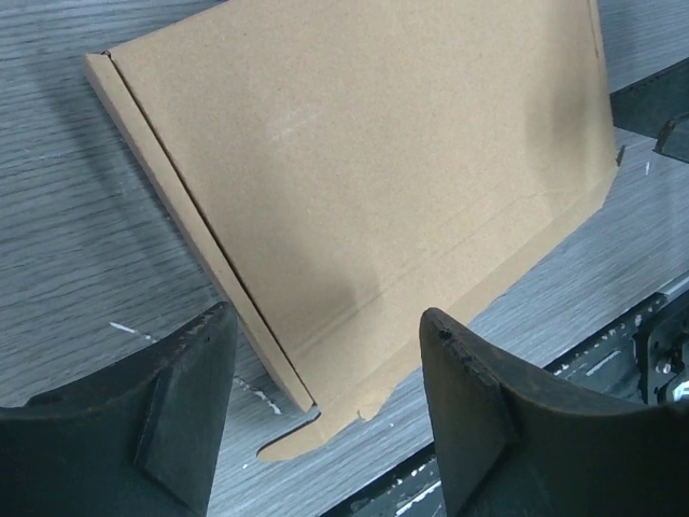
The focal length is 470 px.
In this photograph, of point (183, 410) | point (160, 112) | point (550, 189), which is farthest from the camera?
point (550, 189)

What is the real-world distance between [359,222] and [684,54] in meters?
0.297

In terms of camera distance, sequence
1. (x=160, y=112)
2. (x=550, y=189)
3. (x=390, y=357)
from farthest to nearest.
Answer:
(x=550, y=189)
(x=390, y=357)
(x=160, y=112)

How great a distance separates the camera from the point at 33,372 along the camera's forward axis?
0.147 meters

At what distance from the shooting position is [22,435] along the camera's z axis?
0.046 meters

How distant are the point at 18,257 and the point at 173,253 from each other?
46mm

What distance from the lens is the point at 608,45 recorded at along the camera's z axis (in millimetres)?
271

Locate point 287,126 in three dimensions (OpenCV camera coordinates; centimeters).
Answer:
(-1.7, -3.9, 13.9)

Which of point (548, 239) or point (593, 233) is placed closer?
point (548, 239)

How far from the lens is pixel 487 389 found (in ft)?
0.276

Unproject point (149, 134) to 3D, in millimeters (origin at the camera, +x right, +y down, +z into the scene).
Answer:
(-52, -33, 122)

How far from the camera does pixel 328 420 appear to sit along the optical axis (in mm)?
178

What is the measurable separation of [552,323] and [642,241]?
10.2 centimetres

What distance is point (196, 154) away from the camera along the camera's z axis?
12.7 cm

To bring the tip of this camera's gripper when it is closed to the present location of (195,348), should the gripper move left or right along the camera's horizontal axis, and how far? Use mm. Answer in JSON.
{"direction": "left", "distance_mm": 28}

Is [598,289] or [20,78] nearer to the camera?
[20,78]

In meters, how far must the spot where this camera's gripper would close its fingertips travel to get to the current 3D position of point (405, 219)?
0.047

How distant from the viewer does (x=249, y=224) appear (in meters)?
0.139

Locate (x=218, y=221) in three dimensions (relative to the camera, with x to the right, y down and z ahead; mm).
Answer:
(-37, -11, 134)

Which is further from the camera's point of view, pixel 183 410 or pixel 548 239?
pixel 548 239

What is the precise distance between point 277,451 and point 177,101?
0.148 meters

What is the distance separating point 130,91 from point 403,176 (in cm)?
9.0

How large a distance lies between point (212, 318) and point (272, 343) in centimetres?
2.8

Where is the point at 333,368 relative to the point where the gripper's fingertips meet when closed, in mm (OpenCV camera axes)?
(2, 20, 15)

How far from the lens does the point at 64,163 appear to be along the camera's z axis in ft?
0.465

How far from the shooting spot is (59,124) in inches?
5.49

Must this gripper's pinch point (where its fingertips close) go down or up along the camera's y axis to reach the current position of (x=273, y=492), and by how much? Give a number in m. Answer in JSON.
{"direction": "down", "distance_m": 0.085}
